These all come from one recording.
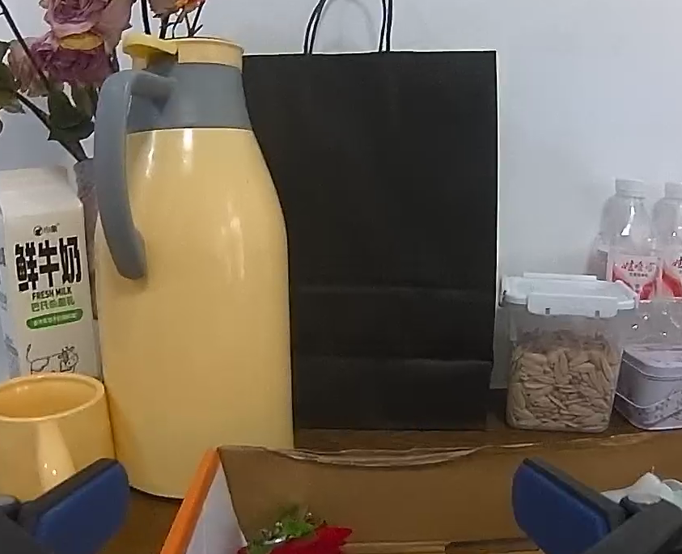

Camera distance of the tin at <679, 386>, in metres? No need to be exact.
About 0.49 m
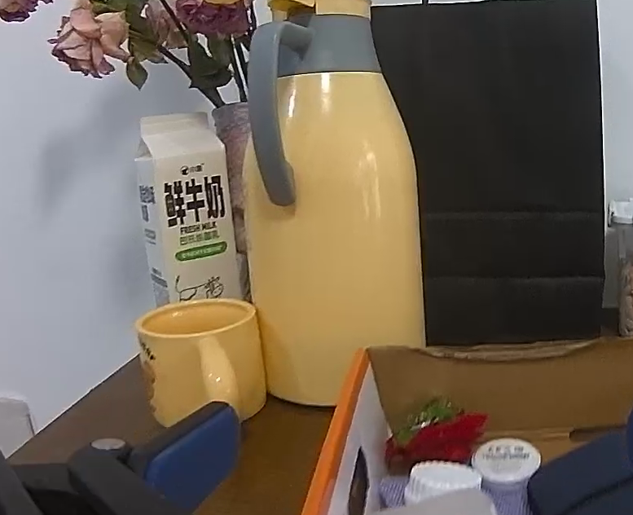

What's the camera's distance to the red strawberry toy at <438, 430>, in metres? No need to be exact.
About 0.33 m
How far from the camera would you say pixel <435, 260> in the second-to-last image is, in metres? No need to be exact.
About 0.51 m
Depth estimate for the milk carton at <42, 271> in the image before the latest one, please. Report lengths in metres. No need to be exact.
About 0.46 m
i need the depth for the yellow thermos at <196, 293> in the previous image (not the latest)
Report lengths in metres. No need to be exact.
About 0.38 m
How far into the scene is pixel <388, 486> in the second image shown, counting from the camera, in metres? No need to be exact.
About 0.32 m
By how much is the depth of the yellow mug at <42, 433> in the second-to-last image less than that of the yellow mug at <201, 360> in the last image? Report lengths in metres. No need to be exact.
0.08 m
